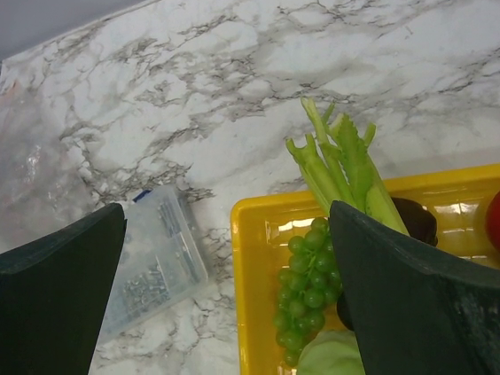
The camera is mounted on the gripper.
the yellow tray @ 457,195 forward offset from fingertips along the approach axis (cm): 9.9
the yellow tray @ 457,195 horizontal side vs hand: right
